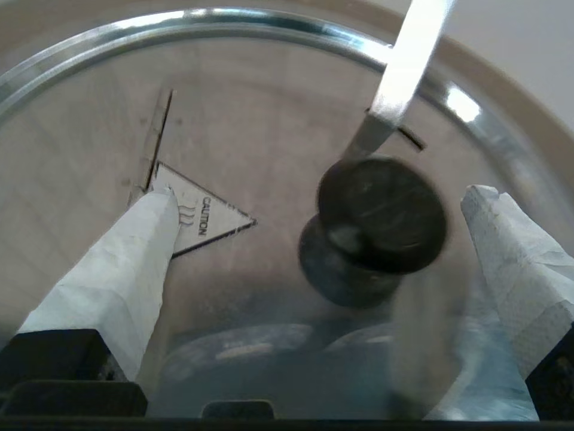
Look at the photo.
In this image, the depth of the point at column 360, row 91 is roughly 186 millimetres.
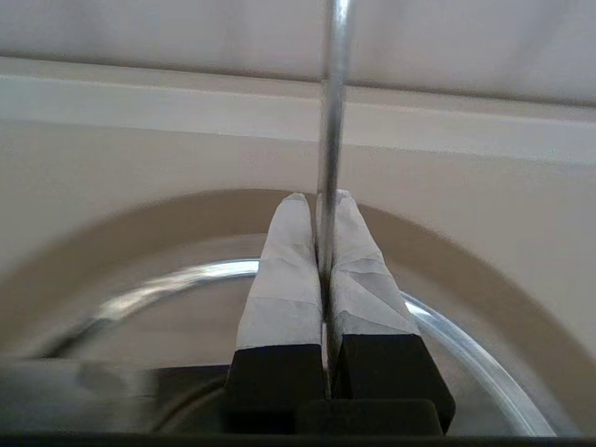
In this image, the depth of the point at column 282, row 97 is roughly 231 millimetres.
